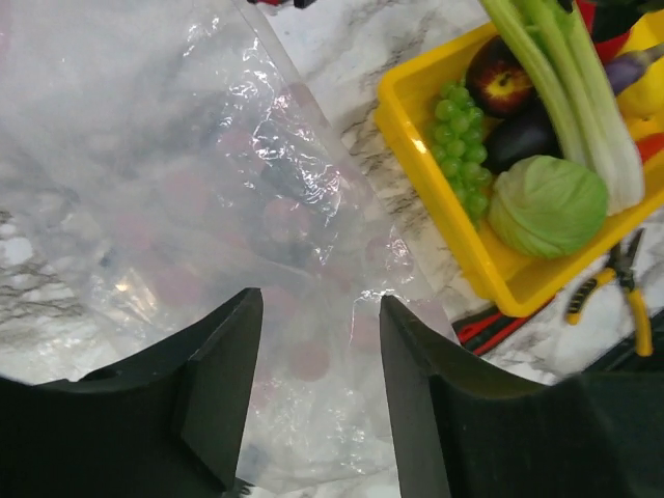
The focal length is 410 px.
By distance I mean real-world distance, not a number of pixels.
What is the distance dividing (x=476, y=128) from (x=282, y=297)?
24.6 cm

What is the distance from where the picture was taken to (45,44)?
33.2 cm

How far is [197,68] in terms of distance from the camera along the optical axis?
363 millimetres

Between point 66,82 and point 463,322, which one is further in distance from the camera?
point 463,322

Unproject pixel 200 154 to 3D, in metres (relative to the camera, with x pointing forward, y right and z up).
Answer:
(0.357, -0.118, 0.088)

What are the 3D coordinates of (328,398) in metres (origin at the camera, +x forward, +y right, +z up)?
(0.368, -0.006, -0.132)

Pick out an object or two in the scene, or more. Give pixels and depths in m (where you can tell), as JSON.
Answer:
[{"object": "green cabbage", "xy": [548, 204], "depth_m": 0.348}, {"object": "red-yellow round fruit", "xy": [497, 78], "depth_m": 0.376}, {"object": "yellow tray", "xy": [431, 197]}, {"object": "purple eggplant", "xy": [522, 137], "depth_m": 0.397}]

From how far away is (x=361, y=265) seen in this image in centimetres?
38.8

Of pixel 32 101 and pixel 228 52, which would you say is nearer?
pixel 32 101

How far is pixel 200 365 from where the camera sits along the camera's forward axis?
3.29 inches

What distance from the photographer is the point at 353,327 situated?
1.248 ft

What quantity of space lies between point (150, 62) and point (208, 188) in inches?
4.79

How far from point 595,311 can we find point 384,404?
271 millimetres

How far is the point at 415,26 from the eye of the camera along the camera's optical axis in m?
0.428

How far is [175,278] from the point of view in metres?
0.339

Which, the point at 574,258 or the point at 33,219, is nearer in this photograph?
the point at 33,219

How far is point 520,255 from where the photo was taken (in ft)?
1.398

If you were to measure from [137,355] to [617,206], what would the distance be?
457mm
